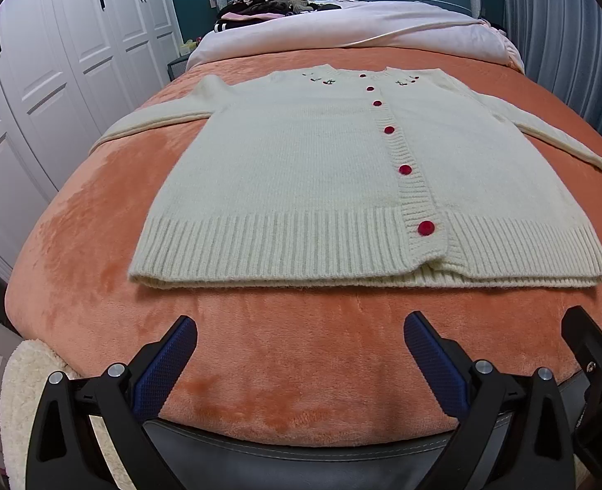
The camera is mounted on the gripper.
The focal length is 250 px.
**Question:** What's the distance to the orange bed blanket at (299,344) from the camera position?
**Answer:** Around 146 mm.

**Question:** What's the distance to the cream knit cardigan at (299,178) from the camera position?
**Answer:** Around 228 mm.

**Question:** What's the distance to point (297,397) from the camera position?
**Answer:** Around 127 mm.

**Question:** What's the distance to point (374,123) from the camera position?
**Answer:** Around 289 mm.

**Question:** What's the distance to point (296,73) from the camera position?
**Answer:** Around 458 mm.

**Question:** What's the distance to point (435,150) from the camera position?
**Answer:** Around 246 mm.

